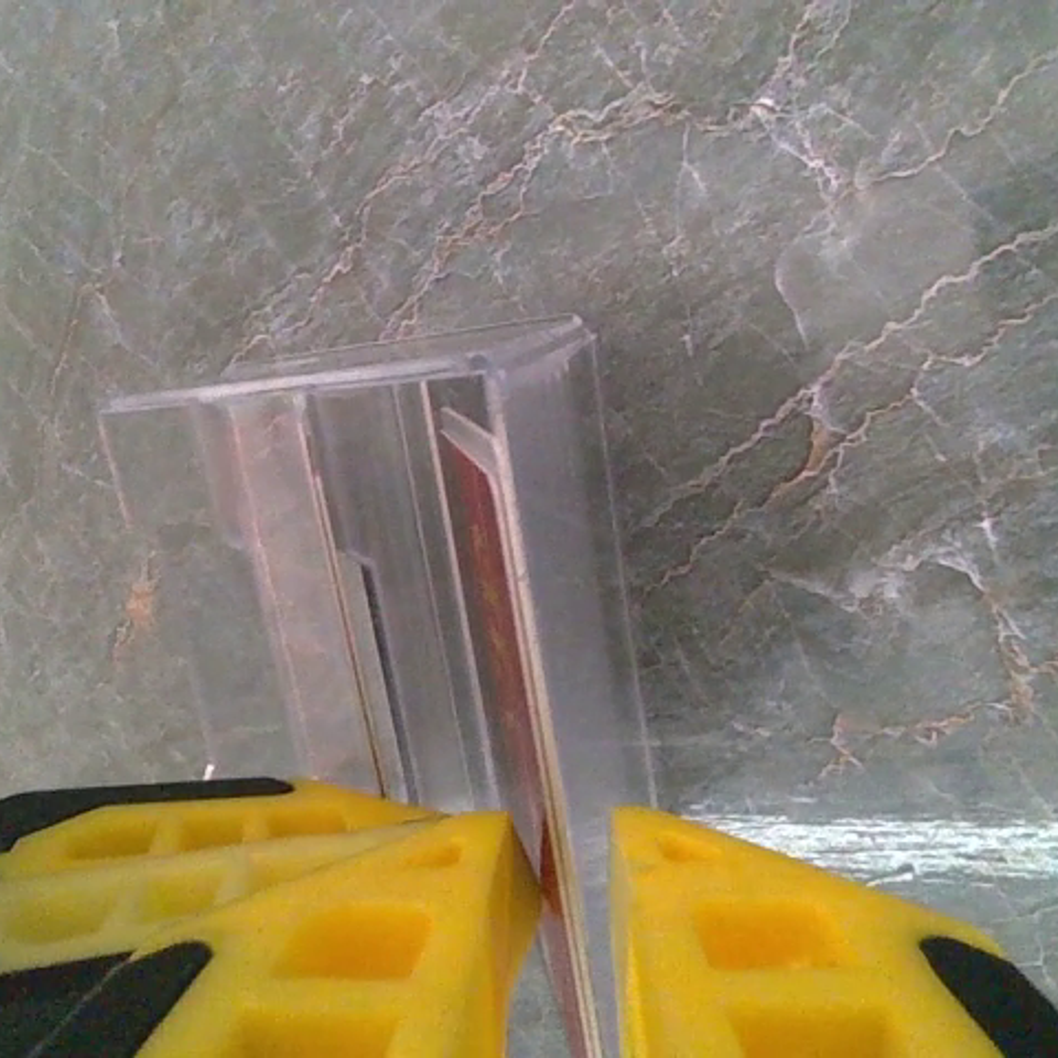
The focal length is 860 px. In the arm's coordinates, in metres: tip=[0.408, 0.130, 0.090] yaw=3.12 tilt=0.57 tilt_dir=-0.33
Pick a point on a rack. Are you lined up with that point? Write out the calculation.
Rack: pixel (351, 530)
Going straight down, the gripper lands at: (767, 627)
Error right in the image: about -0.094 m
Error up in the image: about 0.004 m
Image right, in the arm's axes = (cos(yaw), sin(yaw)) = (cos(3.12), sin(3.12)) = (-1.000, 0.022)
Image up, in the arm's axes = (-sin(yaw), cos(yaw)) = (-0.022, -1.000)
Move = error right * image right + error up * image up = -0.094 * (-1.000, 0.022) + 0.004 * (-0.022, -1.000) = (0.094, -0.006) m
Target = tip + move = (0.408, 0.130) + (0.094, -0.006) = (0.502, 0.124) m
Length of the move = sqrt(0.094^2 + (-0.006)^2) = 0.094 m
Lined up (within 0.02 m)? 0.094 >= 0.02, so no
